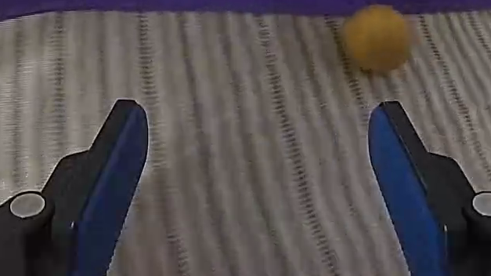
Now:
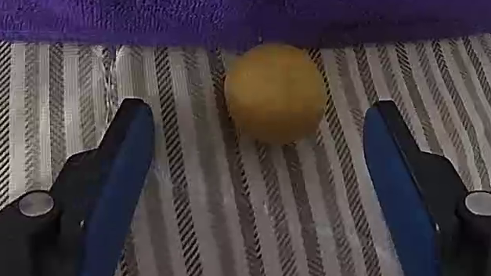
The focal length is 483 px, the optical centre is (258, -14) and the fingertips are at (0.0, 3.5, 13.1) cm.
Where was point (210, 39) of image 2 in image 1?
[325, 7]
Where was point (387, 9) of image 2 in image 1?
out of view
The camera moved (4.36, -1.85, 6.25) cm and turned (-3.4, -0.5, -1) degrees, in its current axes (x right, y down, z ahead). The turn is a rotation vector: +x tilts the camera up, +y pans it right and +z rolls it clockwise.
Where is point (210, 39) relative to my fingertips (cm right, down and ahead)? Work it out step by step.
Same point in image 1: (325, 7)
Lens distortion: small
Corrected for the turn = (325, 7) rotated by (3.4, 0.5, 1) degrees = (329, -20)
Parallax in x = 329 - 210 = 119 px
Pixels from centre = 329 - 258 = 71 px
Depth = (focal length * move right - pixels from centre * move ahead) / parallax = (483 * 4.36 - 71 * 6.25) / 119 = (2105.88 - 443.75) / 119 = 1662.13 / 119 = 14.0 cm
Right of the camera = (x - centre x) * depth / focal length = (210 - 258) * 14.0 / 483 = -1.4 cm
Down from the camera = (y - centre y) * depth / focal length = (39 - (-14)) * 14.0 / 483 = 1.5 cm
Offset = (right, down, depth) - fingertips = (-1.4, 1.5, 14.0) - (0.0, 3.5, 13.1) = (-1.4, -2.0, 0.9) cm
Between the fingers? maybe
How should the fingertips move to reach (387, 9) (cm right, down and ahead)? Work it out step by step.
Same point in image 1: out of view, so can't triangulate
Estimated depth: about 14.2 cm
Right of the camera = (x - centre x) * depth / focal length = (387 - 258) * 14.2 / 483 = 3.8 cm
Down from the camera = (y - centre y) * depth / focal length = (9 - (-14)) * 14.2 / 483 = 0.7 cm
Offset = (right, down, depth) - fingertips = (3.8, 0.7, 14.2) - (0.0, 3.5, 13.1) = (3.8, -2.8, 1.1) cm
Between the fingers? no
